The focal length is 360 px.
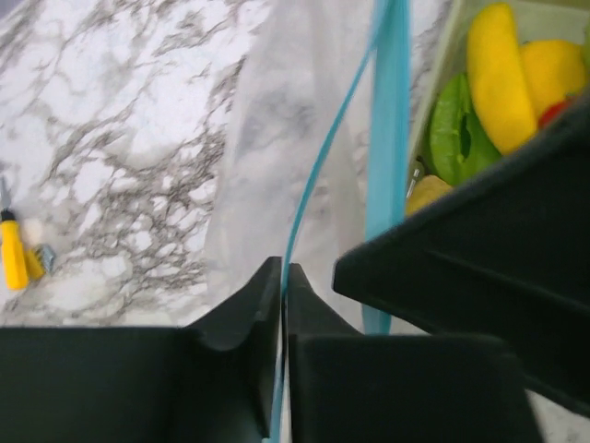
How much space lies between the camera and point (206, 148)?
14.98 inches

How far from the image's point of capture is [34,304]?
0.41 m

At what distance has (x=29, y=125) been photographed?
0.43 meters

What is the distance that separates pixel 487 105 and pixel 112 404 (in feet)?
0.96

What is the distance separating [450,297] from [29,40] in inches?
22.25

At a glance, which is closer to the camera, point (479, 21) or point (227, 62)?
point (479, 21)

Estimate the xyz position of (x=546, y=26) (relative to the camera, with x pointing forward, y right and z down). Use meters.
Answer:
(0.312, 0.217, -0.174)

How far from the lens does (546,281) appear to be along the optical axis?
87 mm

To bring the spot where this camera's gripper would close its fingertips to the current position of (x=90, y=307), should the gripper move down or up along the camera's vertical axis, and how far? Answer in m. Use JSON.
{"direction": "down", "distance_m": 0.072}

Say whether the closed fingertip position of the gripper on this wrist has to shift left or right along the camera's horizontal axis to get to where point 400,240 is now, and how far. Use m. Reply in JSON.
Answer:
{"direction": "right", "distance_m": 0.037}

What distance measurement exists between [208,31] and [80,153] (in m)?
0.20

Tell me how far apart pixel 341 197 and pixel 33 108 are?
0.39 m

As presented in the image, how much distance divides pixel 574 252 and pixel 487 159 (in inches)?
8.66

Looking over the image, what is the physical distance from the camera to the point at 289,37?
1.209ft

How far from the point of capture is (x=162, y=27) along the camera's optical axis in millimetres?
402

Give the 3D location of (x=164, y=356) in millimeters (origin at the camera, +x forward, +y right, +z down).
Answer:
(32, -12, 11)

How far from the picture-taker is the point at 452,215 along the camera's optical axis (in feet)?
0.32

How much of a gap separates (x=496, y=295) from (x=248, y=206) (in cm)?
29.1

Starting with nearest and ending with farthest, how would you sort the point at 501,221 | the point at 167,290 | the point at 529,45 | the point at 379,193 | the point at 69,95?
the point at 501,221 < the point at 379,193 < the point at 529,45 < the point at 167,290 < the point at 69,95

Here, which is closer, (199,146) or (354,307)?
(354,307)

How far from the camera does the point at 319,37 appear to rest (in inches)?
14.24

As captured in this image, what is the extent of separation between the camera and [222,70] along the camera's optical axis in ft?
1.26

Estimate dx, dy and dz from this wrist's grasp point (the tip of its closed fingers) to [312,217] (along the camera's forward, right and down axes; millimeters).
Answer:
(202, 21, -27)

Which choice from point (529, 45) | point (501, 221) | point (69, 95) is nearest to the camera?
point (501, 221)

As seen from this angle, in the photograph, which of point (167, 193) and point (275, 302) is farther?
point (167, 193)

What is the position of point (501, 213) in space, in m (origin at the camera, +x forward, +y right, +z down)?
(0.091, 0.052, -0.003)

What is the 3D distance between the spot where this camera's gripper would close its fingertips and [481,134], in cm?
21.7
